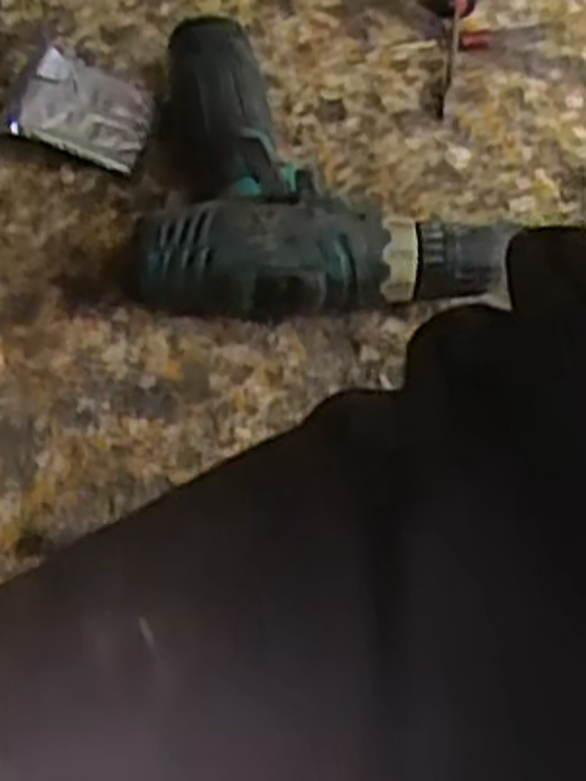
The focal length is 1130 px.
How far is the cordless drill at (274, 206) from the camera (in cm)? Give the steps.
Endpoints: (135, 229), (520, 229)
Physical size ~ 21.7 cm
Size in pixels = 520 - 135 = 385 px
Distance = focal length * physical size / size in pixels = 1130 * 21.7 / 385 = 63.7 cm
